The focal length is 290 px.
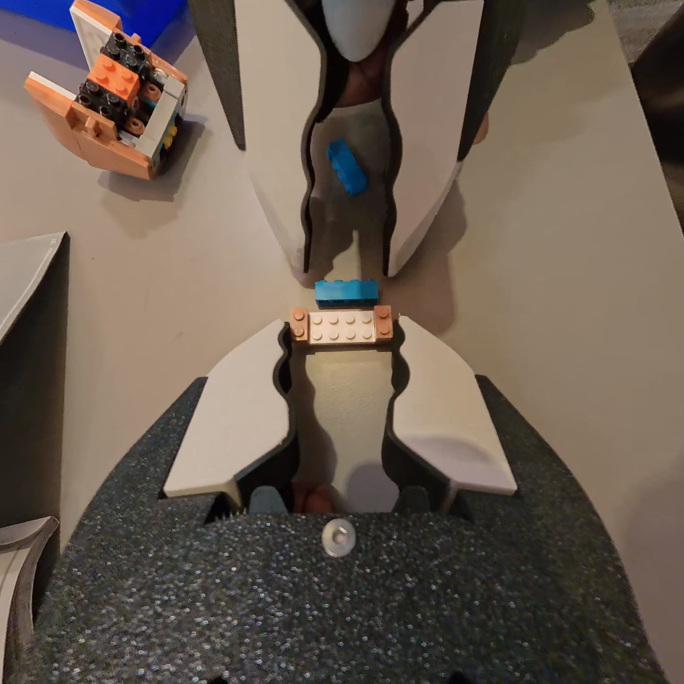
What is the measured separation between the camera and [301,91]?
0.10 meters

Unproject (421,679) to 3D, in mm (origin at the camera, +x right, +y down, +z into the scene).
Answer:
(10, 43, 36)

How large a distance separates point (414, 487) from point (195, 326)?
13.9 centimetres

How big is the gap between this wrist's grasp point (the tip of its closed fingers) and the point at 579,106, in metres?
0.20

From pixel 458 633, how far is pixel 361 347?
0.12 metres

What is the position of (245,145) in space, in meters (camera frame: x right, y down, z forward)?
(-0.036, -0.073, 0.106)

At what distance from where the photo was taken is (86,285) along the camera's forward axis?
0.534ft

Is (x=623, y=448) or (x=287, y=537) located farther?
(x=623, y=448)

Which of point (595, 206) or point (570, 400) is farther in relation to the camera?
point (595, 206)

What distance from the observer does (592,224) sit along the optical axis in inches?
6.20

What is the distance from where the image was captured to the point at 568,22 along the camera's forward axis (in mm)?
191

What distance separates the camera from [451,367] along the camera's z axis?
0.10 meters

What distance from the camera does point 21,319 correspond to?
0.523ft

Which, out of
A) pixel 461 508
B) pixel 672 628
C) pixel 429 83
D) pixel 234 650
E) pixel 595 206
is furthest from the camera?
pixel 595 206

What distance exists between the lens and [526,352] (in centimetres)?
14.4

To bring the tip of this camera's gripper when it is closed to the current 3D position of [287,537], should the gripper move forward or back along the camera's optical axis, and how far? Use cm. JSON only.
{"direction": "back", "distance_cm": 9.4}

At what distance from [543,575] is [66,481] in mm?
192

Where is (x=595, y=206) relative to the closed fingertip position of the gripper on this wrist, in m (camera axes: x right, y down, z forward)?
(0.142, -0.066, 0.016)

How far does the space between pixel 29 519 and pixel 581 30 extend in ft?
1.39

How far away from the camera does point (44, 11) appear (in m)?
0.20

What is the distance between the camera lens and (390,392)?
142 millimetres

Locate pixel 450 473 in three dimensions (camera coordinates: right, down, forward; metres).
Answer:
(0.024, 0.029, 0.064)

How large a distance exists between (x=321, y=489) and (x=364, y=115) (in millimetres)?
214

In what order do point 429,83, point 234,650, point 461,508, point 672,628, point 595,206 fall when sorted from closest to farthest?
point 234,650
point 461,508
point 429,83
point 672,628
point 595,206

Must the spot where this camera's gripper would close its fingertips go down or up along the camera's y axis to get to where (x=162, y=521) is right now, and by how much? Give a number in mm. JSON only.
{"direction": "down", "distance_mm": 44}

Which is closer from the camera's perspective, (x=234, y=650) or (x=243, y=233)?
(x=234, y=650)

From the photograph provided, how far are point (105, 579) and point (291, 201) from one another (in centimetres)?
12.1
